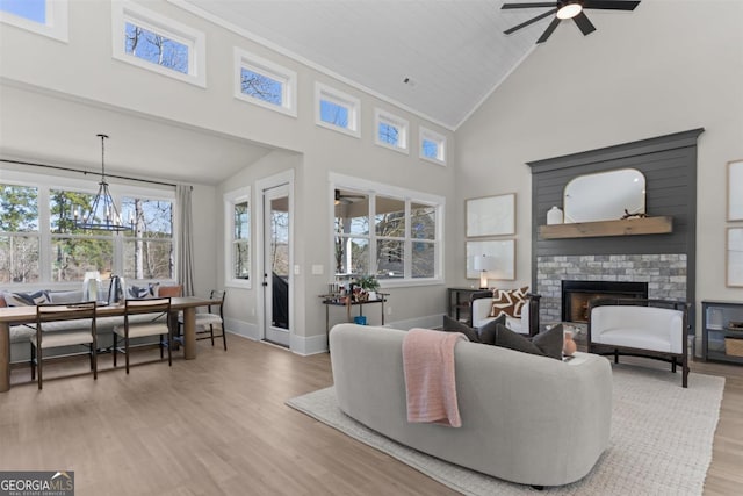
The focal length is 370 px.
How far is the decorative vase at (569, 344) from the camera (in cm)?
248.8
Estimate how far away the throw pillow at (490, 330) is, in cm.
223.8
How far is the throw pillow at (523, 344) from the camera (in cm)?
210.0
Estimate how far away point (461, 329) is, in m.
2.30
